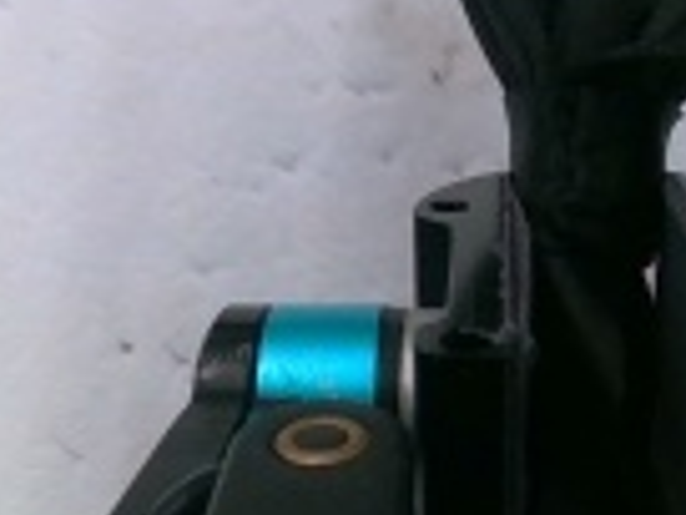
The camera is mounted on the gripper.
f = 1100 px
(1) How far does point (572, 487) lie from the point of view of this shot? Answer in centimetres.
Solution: 8.1 centimetres.
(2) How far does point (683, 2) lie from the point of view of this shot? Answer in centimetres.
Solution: 8.0 centimetres.
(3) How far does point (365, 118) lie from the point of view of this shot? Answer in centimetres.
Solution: 16.9 centimetres.
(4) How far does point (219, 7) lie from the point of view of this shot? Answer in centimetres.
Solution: 17.8 centimetres.
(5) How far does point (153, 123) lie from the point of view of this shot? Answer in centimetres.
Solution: 17.7 centimetres.
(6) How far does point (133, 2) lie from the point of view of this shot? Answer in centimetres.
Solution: 18.1 centimetres.
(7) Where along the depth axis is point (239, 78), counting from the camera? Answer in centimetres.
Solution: 17.5 centimetres.
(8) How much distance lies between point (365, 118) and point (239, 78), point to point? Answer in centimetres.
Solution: 2.2 centimetres.
